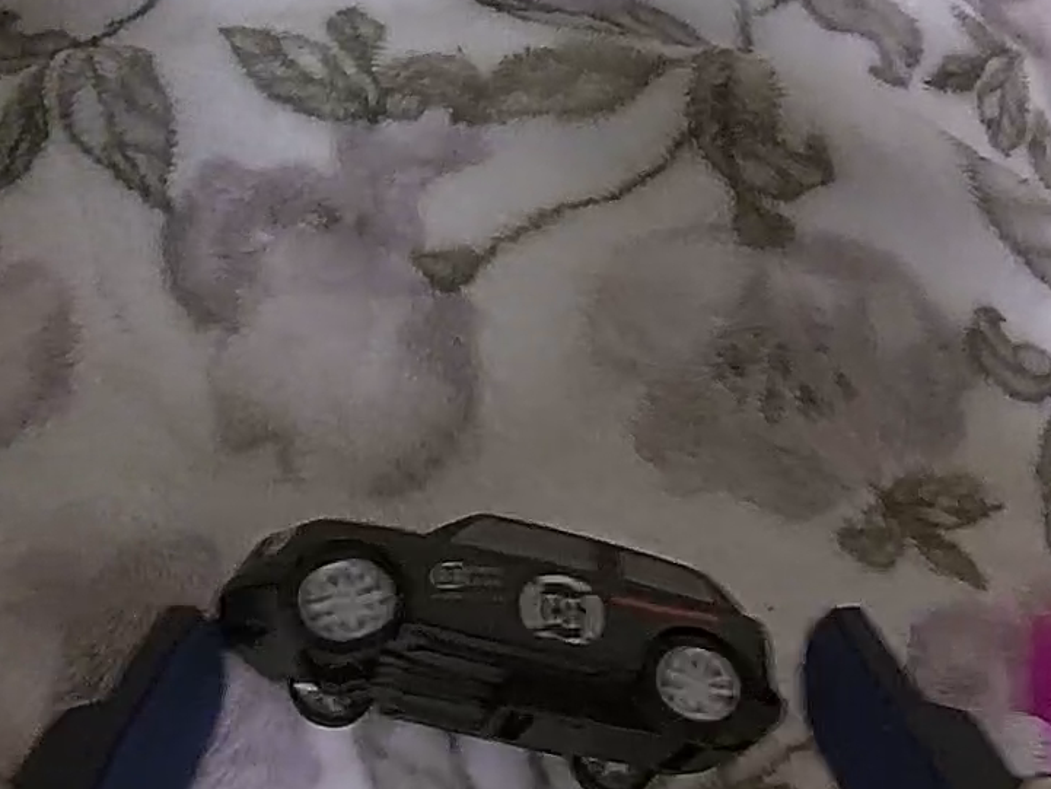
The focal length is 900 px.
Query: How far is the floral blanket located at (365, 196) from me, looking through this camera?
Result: Looks like 0.151 metres.
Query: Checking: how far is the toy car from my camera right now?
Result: The depth is 0.103 metres.
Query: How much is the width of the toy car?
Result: Maybe 0.030 metres.
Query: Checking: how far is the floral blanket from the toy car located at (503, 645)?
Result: 0.083 metres
